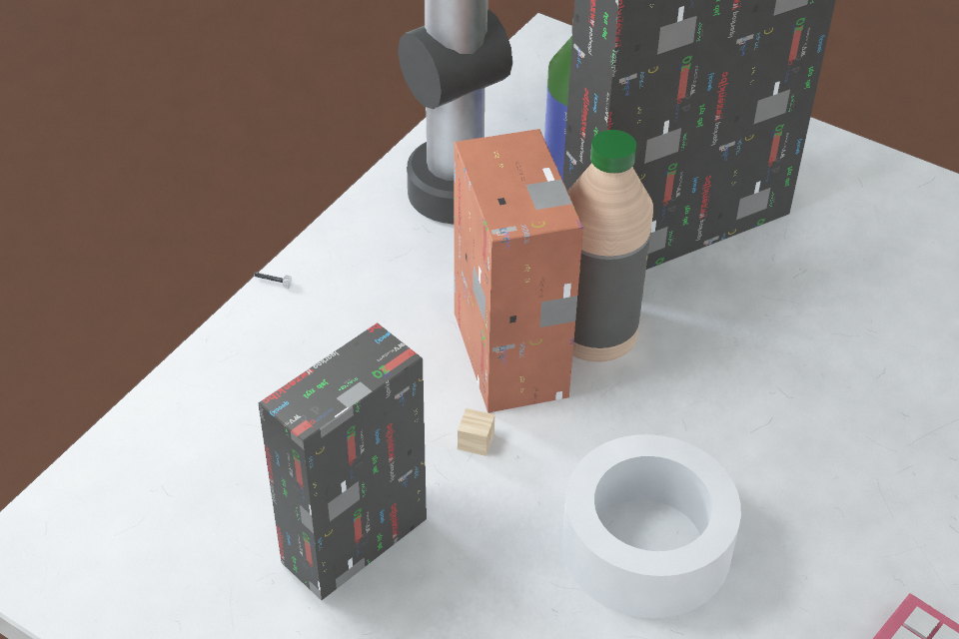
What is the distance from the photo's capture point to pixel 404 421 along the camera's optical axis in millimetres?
929

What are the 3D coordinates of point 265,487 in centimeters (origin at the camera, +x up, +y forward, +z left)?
(-11.5, 103.9, 14.7)

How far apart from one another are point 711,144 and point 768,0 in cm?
12.1

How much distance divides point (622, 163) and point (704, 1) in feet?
0.409

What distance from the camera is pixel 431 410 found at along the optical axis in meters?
1.088

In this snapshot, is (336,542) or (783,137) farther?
(783,137)

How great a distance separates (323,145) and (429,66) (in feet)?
5.124

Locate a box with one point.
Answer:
(347, 458)

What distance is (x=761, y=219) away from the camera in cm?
122.2

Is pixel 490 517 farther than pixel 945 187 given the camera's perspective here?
No

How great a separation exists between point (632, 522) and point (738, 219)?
30.2cm

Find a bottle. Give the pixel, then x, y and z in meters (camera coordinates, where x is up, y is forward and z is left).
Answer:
(610, 249), at (0.048, 1.039, -0.090)

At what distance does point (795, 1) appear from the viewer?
1066mm

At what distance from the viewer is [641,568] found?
93.9 centimetres

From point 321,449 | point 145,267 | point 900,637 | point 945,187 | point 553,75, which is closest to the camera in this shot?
point 321,449

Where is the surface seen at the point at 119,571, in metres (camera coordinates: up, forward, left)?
(-0.165, 0.991, 0.236)

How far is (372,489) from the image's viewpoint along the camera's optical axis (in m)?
0.946

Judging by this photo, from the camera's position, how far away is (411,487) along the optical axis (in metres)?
0.981

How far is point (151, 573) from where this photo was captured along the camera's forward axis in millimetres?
990
